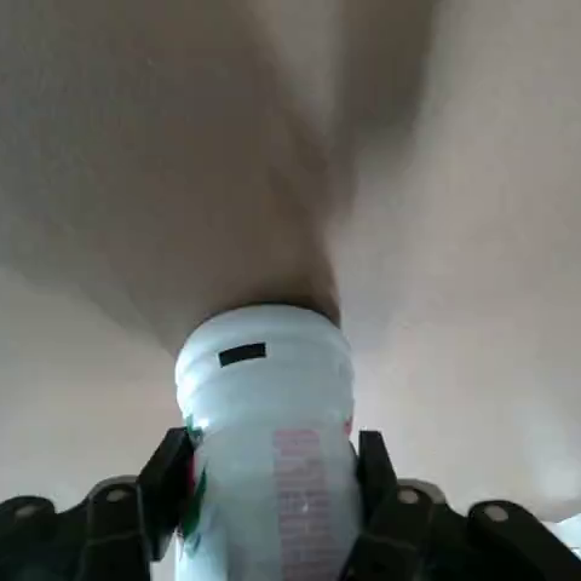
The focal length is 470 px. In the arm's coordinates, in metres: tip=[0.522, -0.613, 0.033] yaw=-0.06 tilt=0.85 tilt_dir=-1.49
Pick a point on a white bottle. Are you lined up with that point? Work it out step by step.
White bottle: pixel (265, 449)
Spot straight below the gripper: (265, 352)
Gap right in the image ≈ -0.003 m
Gap up in the image ≈ 0.032 m (measured parallel to the ground, though from here the point appears below the landing spot)
Image right, in the arm's axes = (cos(yaw), sin(yaw)) = (cos(-0.06), sin(-0.06)) = (0.998, -0.060)
Image up, in the arm's axes = (-sin(yaw), cos(yaw)) = (0.060, 0.998)
Move = gap right * image right + gap up * image up = -0.003 * (0.998, -0.060) + 0.032 * (0.060, 0.998) = (-0.001, 0.032) m
Goal = tip + move = (0.522, -0.613) + (-0.001, 0.032) = (0.521, -0.581) m
Length of the move = sqrt((-0.001)^2 + 0.032^2) = 0.032 m
Lined up (within 0.02 m)? 0.032 >= 0.02, so no
